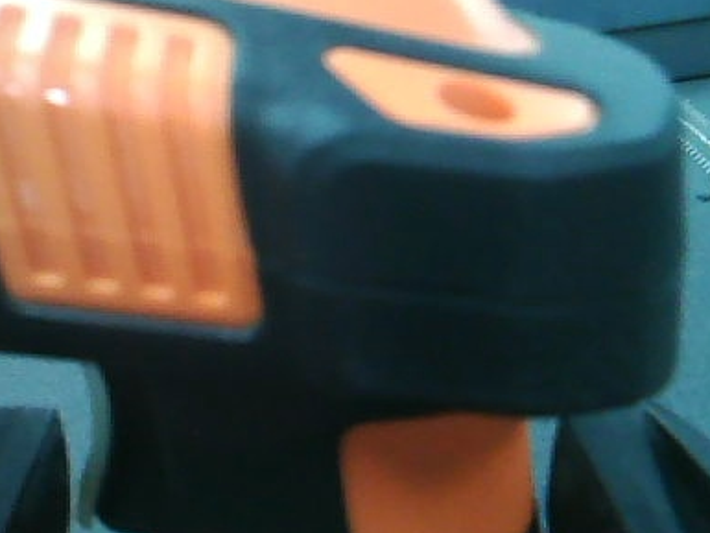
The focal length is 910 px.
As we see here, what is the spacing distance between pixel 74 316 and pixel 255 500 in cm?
3.1

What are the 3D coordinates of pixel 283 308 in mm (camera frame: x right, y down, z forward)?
(-5, 3, 62)

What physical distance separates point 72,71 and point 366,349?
0.027 m

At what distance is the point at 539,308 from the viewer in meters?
0.061

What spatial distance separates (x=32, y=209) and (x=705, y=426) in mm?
262

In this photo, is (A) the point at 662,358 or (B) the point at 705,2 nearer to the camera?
(A) the point at 662,358

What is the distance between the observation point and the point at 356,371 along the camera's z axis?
0.063 meters

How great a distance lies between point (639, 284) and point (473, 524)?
34mm

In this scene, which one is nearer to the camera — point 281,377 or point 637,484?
point 281,377

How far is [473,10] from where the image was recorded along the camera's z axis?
70mm

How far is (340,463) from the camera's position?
8.2 cm

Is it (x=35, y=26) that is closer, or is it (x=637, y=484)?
(x=35, y=26)

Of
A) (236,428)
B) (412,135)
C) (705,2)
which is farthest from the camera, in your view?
(705,2)

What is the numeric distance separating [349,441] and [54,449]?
4.2 cm

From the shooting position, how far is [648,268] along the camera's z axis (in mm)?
65

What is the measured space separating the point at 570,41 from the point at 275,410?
0.037m

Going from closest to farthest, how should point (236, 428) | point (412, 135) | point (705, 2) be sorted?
point (412, 135) < point (236, 428) < point (705, 2)

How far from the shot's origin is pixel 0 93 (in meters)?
0.059

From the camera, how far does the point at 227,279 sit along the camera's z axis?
6.4 centimetres

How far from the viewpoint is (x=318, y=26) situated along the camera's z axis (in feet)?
0.205

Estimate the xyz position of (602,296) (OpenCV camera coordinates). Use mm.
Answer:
(16, 2, 63)

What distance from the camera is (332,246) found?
0.059 m

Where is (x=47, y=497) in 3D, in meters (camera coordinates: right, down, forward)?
(-0.034, 0.025, 0.100)
